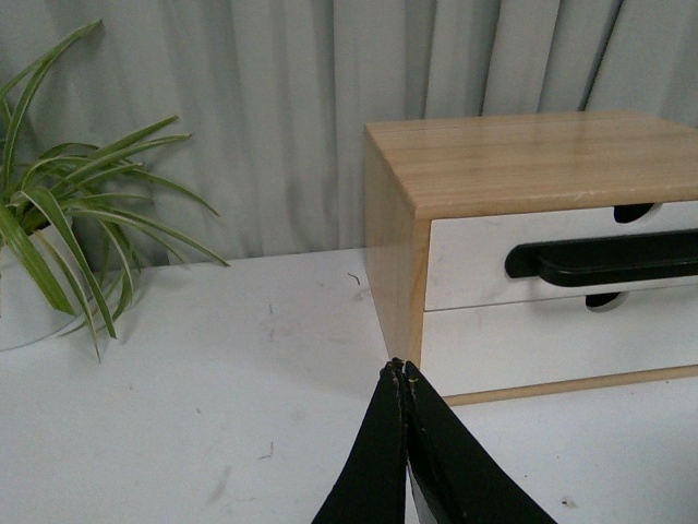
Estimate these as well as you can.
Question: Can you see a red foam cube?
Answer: no

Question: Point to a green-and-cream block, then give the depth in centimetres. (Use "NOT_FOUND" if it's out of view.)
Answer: NOT_FOUND

